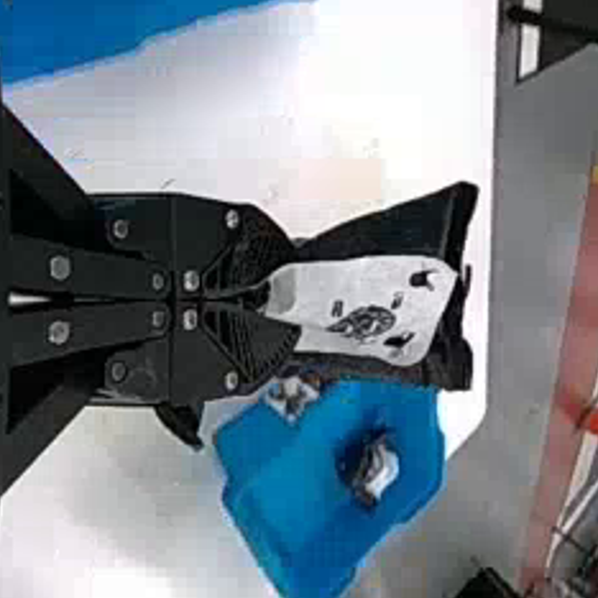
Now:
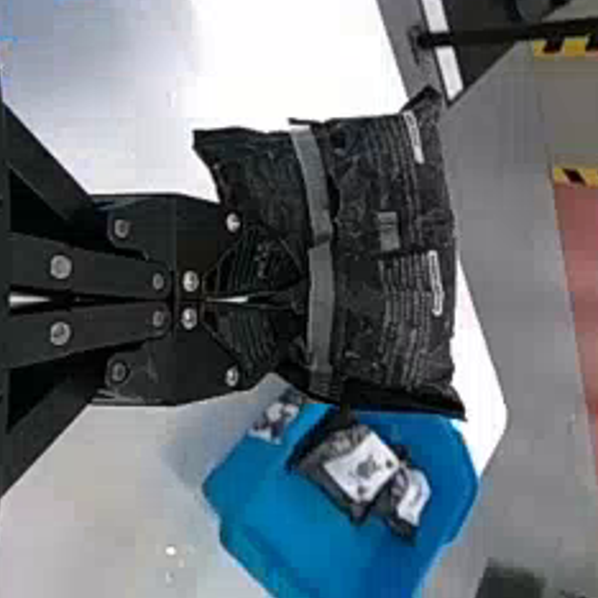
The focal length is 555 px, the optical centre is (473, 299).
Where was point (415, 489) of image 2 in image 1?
[386, 470]
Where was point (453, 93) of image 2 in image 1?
[526, 71]
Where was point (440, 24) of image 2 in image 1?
[535, 2]
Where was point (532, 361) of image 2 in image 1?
[516, 344]
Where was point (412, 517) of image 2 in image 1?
[376, 493]
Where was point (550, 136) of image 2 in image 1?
out of view
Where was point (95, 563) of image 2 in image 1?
[113, 485]
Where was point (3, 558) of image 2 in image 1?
[46, 469]
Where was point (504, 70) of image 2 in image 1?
[581, 61]
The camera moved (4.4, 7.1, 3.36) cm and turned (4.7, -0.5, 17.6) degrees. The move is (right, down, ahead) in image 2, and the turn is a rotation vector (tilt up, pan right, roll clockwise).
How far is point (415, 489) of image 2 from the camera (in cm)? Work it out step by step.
Match in image 1: (386, 470)
Lens distortion: small
Without the rotation = (386, 470) rotated by (-4.7, 0.5, -17.6) degrees = (453, 539)
Shift in y = 539 - 489 = 50 px
Pixels from centre = 539 - 299 = 240 px
Depth = (focal length * move down - pixels from centre * move ahead) / shift = (555 * 7.1 - 240 * 3.36) / 50 = (3940.5 - 806.4) / 50 = 3134.1 / 50 = 62.7 cm
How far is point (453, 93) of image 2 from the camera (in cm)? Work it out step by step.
Match in image 1: (526, 71)
Lens distortion: small
Without the rotation = (526, 71) rotated by (-4.7, 0.5, -17.6) degrees = (467, 116)
Shift in y = 116 - 93 = 23 px
Pixels from centre = 116 - 299 = -183 px
Depth = (focal length * move down - pixels from centre * move ahead) / shift = (555 * 7.1 - (-183) * 3.36) / 23 = (3940.5 - (-614.88)) / 23 = 4555.38 / 23 = 198.1 cm
